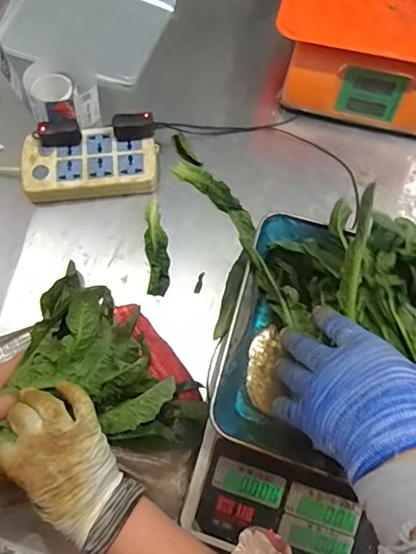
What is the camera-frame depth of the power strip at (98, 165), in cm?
65.0
